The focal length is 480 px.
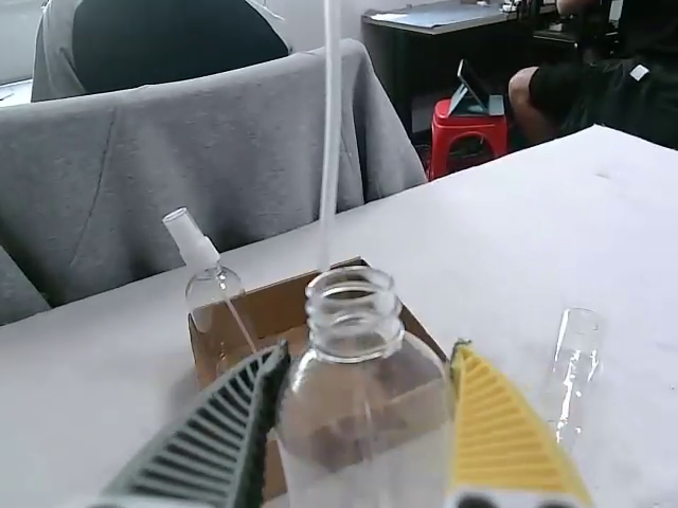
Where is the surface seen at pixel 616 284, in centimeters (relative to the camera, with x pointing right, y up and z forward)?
(24.3, -2.6, 42.3)

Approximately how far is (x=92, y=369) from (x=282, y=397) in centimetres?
37.4

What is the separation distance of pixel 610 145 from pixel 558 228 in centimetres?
23.9

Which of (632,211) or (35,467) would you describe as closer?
(35,467)

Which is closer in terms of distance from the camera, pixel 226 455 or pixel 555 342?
pixel 226 455

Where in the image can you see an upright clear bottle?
(358, 398)

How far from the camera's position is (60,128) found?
43.0 cm

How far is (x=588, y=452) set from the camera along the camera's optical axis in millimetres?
297

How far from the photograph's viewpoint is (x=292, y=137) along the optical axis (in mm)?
522

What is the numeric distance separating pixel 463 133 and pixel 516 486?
1.574m

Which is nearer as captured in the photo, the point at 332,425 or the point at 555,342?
the point at 332,425

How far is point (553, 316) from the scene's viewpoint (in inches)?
15.72

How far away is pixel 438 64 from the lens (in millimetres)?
1761

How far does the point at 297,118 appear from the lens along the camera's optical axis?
51.3cm

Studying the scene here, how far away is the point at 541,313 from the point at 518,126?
1.296 meters

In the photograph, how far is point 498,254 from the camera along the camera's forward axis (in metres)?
0.480

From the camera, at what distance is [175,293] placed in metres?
0.497

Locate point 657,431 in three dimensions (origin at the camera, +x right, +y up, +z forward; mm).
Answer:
(201, -112, 302)
